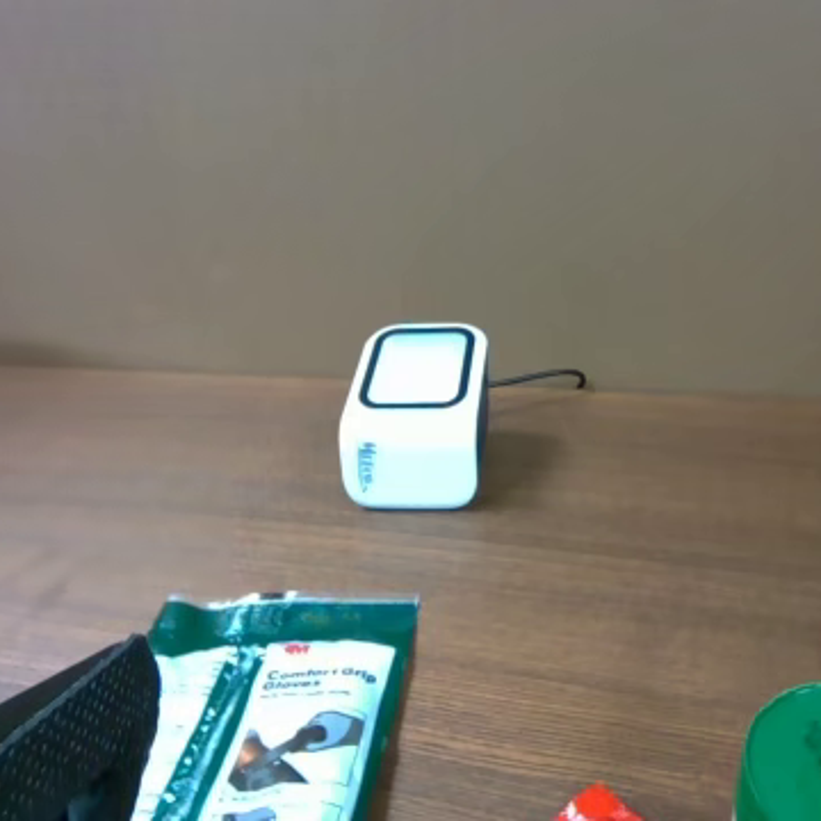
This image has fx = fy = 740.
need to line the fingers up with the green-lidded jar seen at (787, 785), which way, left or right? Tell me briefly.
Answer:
With the gripper as reference, the green-lidded jar seen at (787, 785) sits to the right.
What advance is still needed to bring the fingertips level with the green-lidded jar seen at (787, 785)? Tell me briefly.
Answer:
The gripper's remaining advance to be level with the green-lidded jar seen at (787, 785) is 6.4cm.
